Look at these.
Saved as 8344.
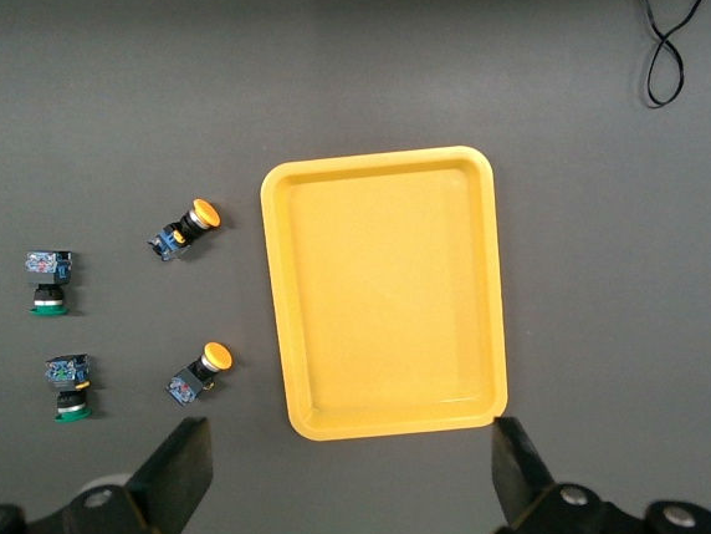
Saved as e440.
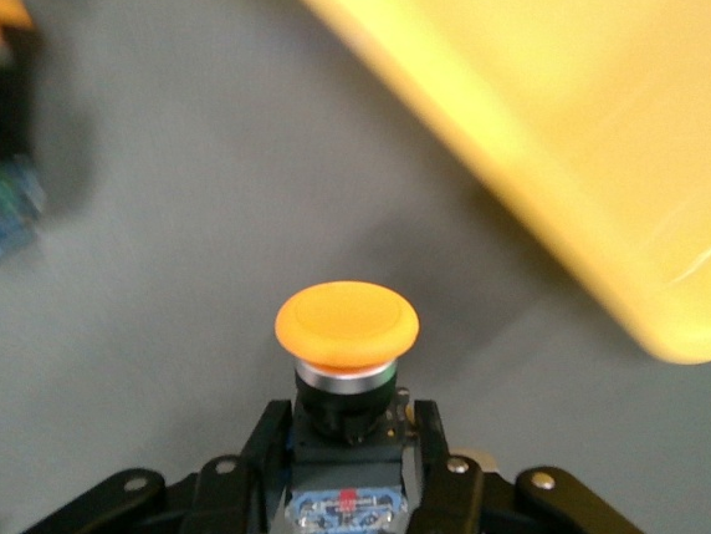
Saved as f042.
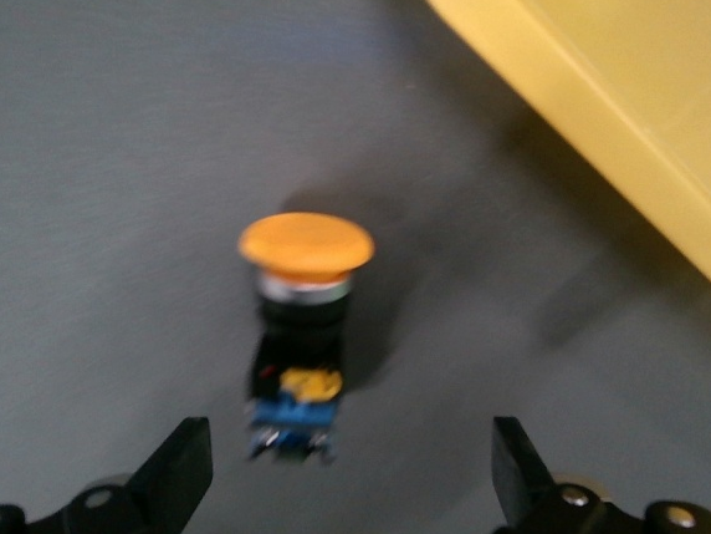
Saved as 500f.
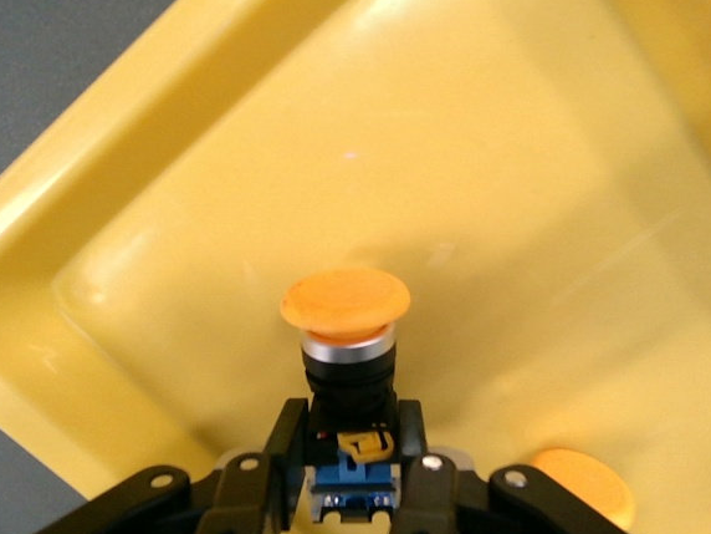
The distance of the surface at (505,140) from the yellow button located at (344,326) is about 9.2 centimeters.
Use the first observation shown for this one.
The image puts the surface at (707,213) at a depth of 56.0 centimeters.
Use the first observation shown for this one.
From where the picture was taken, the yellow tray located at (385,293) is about 58.9 centimeters away.
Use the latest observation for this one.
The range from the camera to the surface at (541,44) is 16.0 centimeters.
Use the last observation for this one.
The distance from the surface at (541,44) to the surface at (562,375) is 12.4 centimeters.
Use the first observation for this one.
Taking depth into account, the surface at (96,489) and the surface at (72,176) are 58.8 centimeters apart.
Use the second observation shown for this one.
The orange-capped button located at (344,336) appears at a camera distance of 11.8 centimeters.
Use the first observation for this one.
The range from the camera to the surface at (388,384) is 60.1 centimeters.
